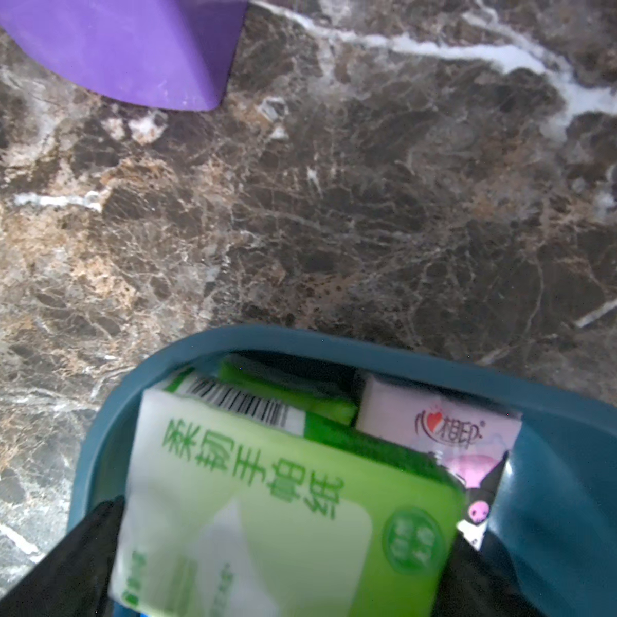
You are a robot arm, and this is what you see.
Operator: In this image, how far are the gripper's fingertips from the green tissue packet at x=251, y=481? (Unit: centimeters) Leave out the unit.
Robot: 3.6
